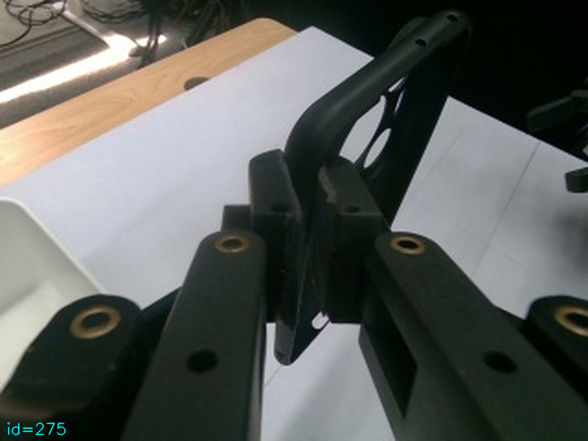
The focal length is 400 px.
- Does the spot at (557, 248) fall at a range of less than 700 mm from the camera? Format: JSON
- {"answer": true}
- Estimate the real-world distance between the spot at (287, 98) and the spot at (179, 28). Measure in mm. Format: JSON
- {"answer_mm": 1617}
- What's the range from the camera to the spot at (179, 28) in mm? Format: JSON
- {"answer_mm": 1859}
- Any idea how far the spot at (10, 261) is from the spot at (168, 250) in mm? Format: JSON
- {"answer_mm": 119}
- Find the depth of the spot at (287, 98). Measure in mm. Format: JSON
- {"answer_mm": 533}
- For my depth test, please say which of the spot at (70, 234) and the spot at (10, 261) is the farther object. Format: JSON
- {"answer": "spot at (70, 234)"}
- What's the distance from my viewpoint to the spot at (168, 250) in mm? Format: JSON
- {"answer_mm": 348}
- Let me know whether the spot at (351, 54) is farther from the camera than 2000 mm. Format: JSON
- {"answer": false}
